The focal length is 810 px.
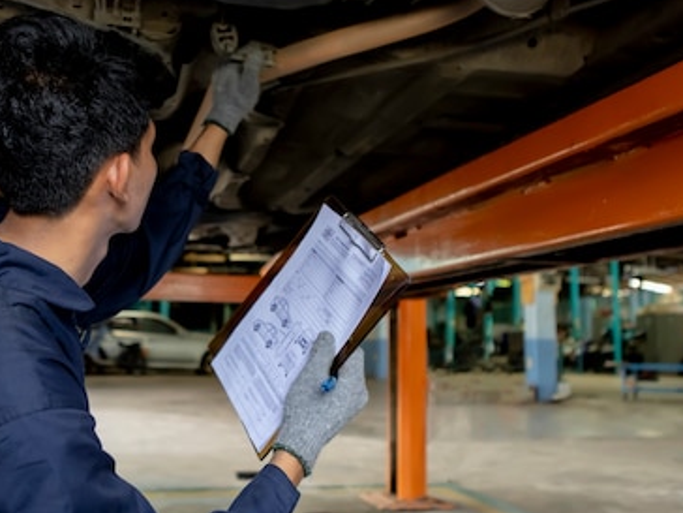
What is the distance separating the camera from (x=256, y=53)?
1.99 meters

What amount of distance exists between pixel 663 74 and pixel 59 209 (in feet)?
3.77

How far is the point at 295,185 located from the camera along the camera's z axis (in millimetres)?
4060

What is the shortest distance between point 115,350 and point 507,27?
10917 millimetres

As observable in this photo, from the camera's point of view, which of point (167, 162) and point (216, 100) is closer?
point (216, 100)

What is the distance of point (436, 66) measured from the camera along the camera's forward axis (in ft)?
8.06

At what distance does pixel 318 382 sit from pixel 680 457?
5.16 m

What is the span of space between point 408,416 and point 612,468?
6.21 ft

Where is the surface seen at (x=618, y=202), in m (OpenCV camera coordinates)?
(0.60, -0.12, 1.81)

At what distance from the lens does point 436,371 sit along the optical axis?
45.8ft

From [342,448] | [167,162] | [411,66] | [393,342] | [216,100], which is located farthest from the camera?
[342,448]

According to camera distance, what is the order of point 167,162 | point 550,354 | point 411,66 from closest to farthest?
point 411,66 < point 167,162 < point 550,354

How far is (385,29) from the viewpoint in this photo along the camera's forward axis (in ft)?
6.68

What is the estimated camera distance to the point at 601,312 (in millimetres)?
19800

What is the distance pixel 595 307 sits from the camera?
20866mm

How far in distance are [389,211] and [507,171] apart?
0.76 m

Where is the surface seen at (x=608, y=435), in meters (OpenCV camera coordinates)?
(2.17, 1.45, 6.82)

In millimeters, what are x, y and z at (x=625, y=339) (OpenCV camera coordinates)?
(5338, 1554, 15784)

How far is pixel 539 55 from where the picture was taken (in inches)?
98.9

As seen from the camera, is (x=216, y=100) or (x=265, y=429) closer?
(x=265, y=429)

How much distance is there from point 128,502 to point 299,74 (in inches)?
66.0

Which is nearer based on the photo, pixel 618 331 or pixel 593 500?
pixel 593 500

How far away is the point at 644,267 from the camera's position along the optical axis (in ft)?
57.5
